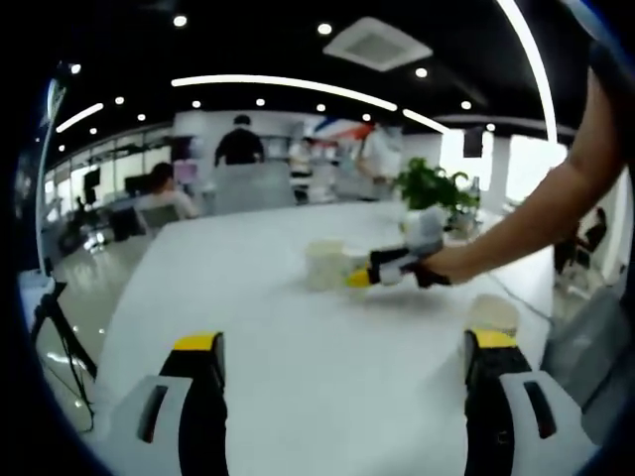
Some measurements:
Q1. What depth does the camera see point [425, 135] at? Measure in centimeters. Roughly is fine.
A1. The distance from the camera to point [425, 135] is 576 centimeters.

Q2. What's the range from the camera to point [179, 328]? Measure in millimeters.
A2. Looking through the camera, point [179, 328] is about 249 millimeters away.

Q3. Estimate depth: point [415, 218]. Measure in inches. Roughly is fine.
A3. Along the camera's viewing axis, point [415, 218] is 13 inches out.

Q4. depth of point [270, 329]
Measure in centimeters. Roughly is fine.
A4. The z-distance from the camera to point [270, 329] is 29 centimeters.

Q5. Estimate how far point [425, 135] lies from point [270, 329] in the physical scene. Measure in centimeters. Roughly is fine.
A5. From point [270, 329] to point [425, 135] it is 715 centimeters.

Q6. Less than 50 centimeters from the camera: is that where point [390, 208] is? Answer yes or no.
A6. no

